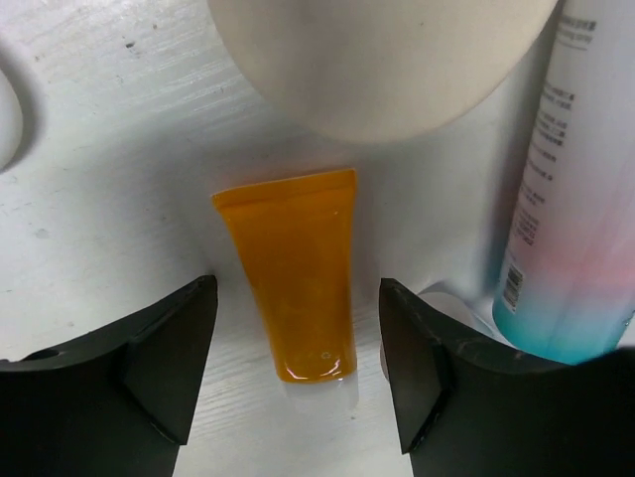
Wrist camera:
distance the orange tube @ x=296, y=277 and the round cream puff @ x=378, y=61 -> roughly 0.073 m
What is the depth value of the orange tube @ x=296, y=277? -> roughly 0.136 m
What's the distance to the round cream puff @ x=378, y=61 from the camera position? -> roughly 0.100 m
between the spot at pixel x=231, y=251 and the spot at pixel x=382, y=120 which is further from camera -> the spot at pixel x=231, y=251
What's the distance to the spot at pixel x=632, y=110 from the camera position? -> roughly 0.091 m
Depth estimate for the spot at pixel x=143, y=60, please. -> roughly 0.103 m
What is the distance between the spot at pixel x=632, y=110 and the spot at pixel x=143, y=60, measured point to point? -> roughly 0.122 m
